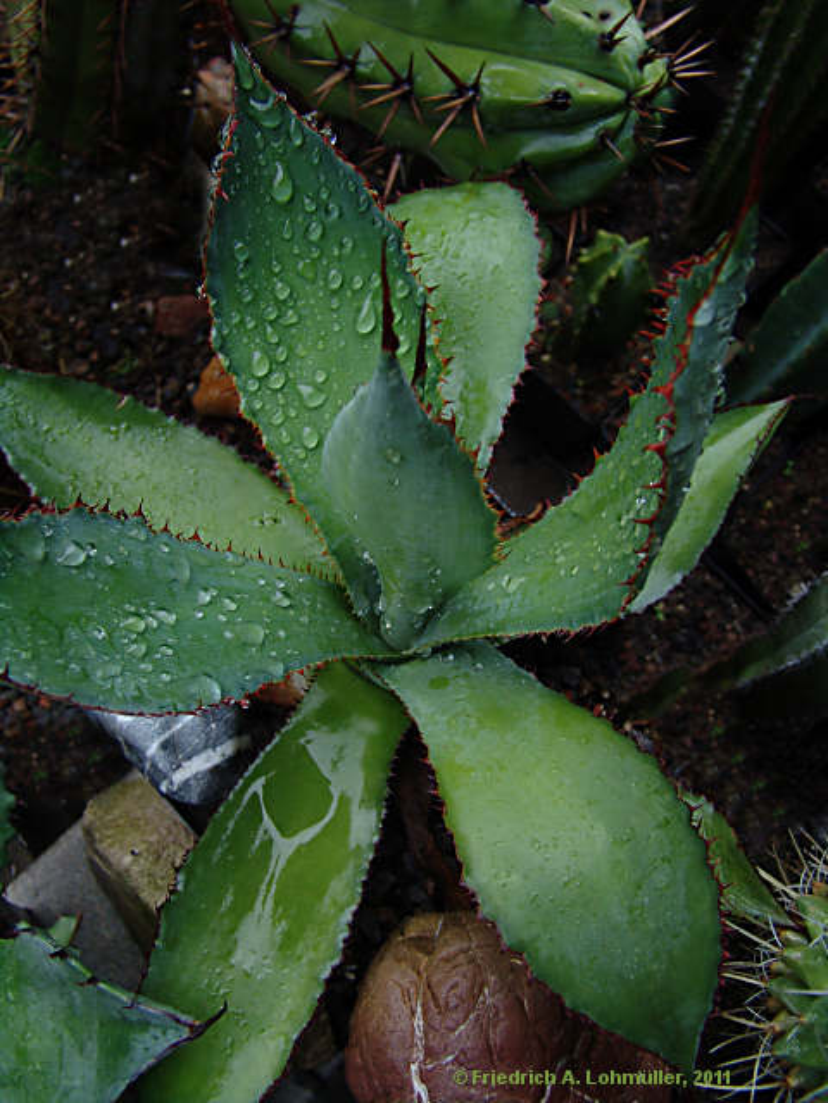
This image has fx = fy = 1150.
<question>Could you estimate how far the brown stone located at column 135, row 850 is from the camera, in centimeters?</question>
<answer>Approximately 40.2 centimeters.</answer>
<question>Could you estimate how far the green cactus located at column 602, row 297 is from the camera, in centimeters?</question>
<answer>Approximately 42.7 centimeters.</answer>
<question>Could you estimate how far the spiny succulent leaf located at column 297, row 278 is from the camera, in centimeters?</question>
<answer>Approximately 34.1 centimeters.</answer>
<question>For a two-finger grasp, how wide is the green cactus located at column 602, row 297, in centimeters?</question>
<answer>Approximately 3.1 centimeters.</answer>
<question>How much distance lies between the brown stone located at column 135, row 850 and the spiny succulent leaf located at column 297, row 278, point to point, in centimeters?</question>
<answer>Approximately 20.6 centimeters.</answer>
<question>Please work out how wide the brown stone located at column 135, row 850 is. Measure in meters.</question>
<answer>Approximately 0.038 meters.</answer>
